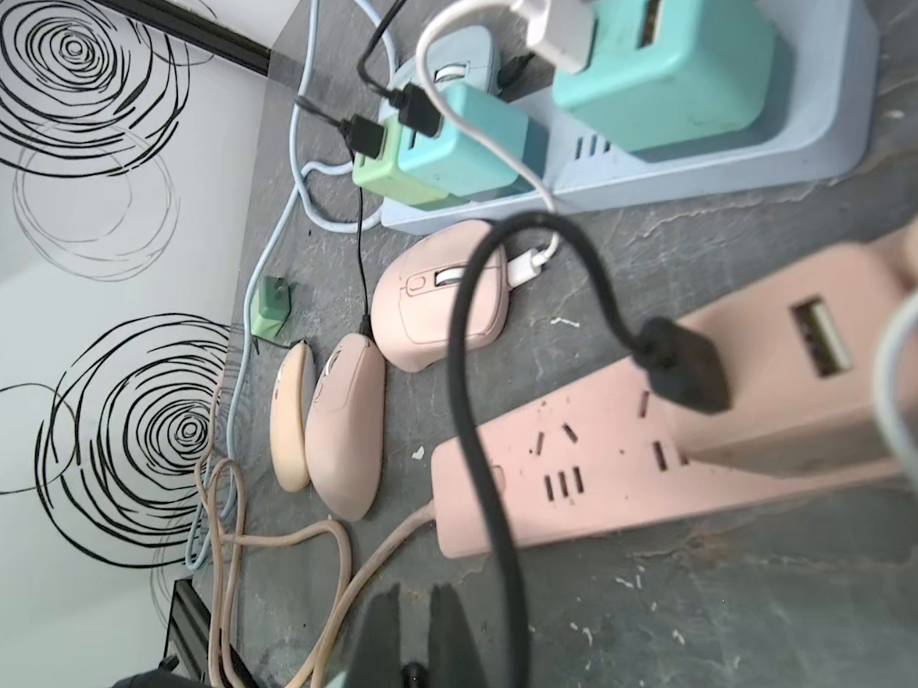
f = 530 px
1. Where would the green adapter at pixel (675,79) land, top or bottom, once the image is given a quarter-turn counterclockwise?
Top
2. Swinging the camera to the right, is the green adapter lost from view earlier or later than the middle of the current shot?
Later
